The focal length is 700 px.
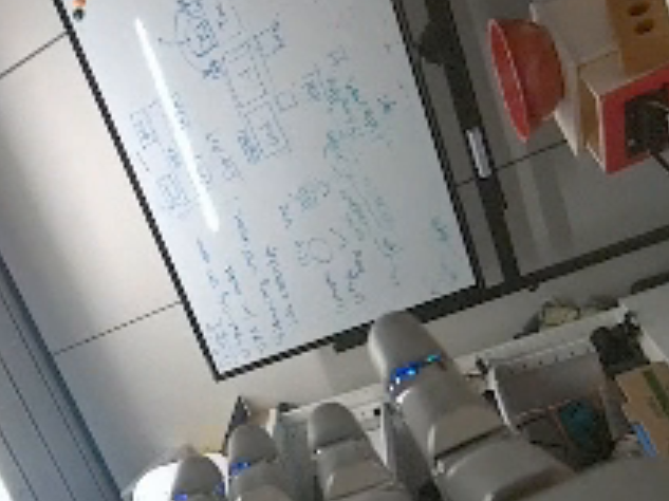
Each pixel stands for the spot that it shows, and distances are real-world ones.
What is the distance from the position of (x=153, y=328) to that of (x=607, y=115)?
1.705 meters

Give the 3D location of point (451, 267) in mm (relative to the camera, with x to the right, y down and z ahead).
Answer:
(286, 57, 2110)

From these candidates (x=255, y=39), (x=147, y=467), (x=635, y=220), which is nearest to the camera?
(x=255, y=39)

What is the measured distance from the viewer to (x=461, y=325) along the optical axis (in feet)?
7.486

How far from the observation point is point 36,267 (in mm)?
2384

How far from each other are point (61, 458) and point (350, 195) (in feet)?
4.261

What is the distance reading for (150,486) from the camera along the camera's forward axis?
1876 millimetres

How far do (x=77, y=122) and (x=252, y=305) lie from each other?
0.809m

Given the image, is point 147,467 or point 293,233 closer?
point 293,233

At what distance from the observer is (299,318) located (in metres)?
2.146

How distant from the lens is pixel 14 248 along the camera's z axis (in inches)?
93.17

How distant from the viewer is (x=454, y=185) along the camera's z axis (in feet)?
6.800

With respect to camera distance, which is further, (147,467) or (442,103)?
(147,467)

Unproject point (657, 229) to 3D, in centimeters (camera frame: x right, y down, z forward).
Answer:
(80.3, -1.9, 228.9)

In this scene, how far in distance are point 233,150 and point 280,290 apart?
0.391 metres

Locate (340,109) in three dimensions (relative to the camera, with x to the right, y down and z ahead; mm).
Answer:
(-8, -325, 2015)

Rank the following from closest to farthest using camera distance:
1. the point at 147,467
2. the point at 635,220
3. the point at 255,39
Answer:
the point at 255,39
the point at 635,220
the point at 147,467

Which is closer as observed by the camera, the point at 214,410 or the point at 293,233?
the point at 293,233

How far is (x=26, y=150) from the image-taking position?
7.498 feet

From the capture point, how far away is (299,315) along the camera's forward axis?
2144 mm

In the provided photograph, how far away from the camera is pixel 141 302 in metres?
2.419

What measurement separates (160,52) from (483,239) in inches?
38.35

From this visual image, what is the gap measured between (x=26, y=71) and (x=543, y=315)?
5.583ft
